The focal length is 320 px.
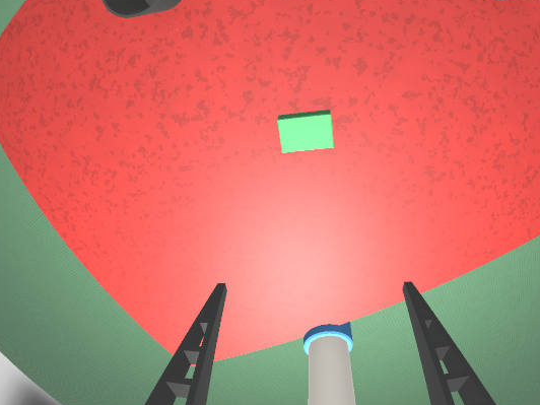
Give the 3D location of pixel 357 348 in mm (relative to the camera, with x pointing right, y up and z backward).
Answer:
(488, -849, -1660)

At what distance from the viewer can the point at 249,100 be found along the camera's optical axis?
366 millimetres

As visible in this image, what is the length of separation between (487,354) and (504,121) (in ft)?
6.977

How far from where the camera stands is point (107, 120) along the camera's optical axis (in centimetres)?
39.4

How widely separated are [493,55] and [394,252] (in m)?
0.312

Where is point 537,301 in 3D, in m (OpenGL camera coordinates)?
(1.641, -0.634, -1.414)

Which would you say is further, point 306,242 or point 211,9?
point 306,242

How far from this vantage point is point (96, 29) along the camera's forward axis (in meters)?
0.338

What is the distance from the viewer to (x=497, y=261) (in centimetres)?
130.2

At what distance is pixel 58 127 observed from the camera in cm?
40.6

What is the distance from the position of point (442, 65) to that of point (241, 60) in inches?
9.40

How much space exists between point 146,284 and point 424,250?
0.465 meters

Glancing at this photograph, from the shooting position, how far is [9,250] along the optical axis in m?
1.644

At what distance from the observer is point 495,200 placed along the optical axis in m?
0.385

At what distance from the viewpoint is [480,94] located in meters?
0.323
